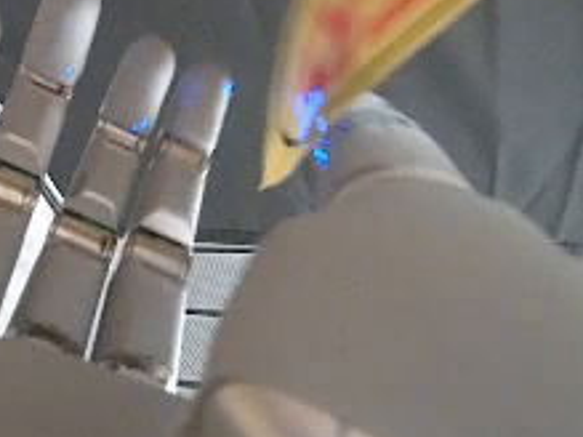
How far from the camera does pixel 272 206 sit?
84.8cm

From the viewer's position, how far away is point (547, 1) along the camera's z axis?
0.595 meters

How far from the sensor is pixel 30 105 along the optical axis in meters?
0.126

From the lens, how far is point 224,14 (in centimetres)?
62.3

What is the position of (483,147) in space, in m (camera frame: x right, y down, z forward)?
(0.183, -0.069, 0.726)

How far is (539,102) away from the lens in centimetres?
67.6

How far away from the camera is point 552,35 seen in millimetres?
621

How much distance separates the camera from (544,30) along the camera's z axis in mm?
617

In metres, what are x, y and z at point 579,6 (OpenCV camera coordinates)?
(0.221, -0.164, 0.599)

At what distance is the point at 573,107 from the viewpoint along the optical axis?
0.678m

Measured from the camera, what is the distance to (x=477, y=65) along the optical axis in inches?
25.49

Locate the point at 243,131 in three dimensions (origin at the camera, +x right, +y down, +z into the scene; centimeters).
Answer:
(-6.3, -9.8, 74.9)
